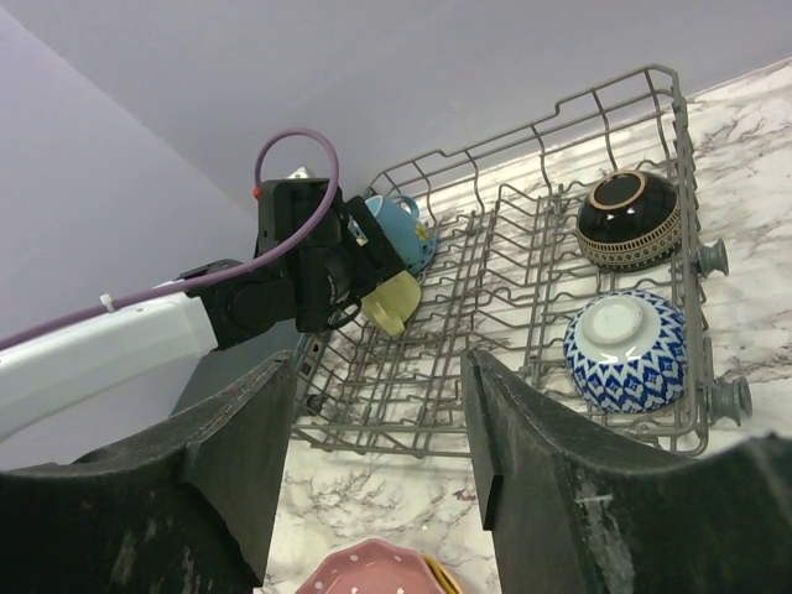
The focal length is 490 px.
Operator: Rotating the image by a full turn, which half holds the dark bowl @ (x=628, y=229), right or left?
Robot: right
Operator: Which vertical line of a 3x3 composition grid lies closer to the dark bowl @ (x=628, y=229): right or left?
Robot: right
